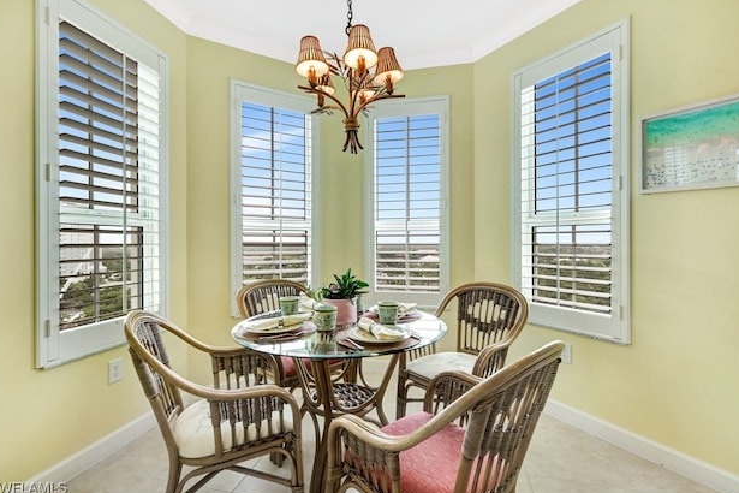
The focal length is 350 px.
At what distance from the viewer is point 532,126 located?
2.78 meters

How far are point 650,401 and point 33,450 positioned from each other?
3400mm

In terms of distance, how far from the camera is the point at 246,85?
9.92 ft

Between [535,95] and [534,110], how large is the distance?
0.11 m

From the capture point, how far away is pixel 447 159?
10.8ft

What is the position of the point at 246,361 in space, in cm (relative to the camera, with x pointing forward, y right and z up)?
(188, -65, -61)

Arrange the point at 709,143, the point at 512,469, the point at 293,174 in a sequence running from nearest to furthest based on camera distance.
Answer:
the point at 512,469 → the point at 709,143 → the point at 293,174

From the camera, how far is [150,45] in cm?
246

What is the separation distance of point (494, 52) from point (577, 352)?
8.23ft

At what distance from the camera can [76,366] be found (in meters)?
1.97

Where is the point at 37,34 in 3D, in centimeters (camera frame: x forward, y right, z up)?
(176, -166, 106)

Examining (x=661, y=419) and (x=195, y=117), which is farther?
(x=195, y=117)

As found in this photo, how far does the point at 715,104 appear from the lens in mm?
1842

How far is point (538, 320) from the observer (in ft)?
8.83

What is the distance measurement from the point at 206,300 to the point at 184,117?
1.47 meters

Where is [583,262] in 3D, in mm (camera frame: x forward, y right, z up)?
(2438, 1483, -112)

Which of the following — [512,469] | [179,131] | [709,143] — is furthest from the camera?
[179,131]

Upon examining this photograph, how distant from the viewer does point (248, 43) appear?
3007mm

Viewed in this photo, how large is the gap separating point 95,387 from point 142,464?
0.53m

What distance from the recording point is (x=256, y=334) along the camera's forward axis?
1.71 meters

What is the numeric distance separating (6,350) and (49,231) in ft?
1.94

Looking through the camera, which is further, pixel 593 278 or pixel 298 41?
pixel 298 41
